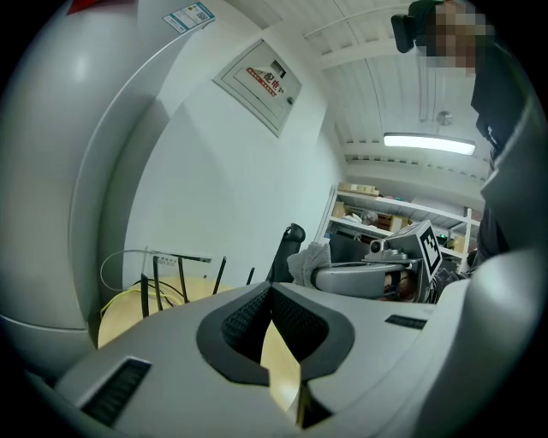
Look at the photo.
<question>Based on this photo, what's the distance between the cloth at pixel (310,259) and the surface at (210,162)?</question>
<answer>It's about 58.1 centimeters.</answer>
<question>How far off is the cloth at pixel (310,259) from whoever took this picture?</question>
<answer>The cloth at pixel (310,259) sits about 13.5 centimeters away.</answer>
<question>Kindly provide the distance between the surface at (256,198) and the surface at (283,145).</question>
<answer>roughly 40.3 centimeters</answer>
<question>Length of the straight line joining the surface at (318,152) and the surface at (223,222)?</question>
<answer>Close to 152.4 centimeters.</answer>
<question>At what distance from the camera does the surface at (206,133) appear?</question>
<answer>Maybe 46.8 centimeters.</answer>
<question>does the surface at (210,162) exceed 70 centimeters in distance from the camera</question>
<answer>no</answer>
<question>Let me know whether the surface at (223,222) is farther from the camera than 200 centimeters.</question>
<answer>no</answer>
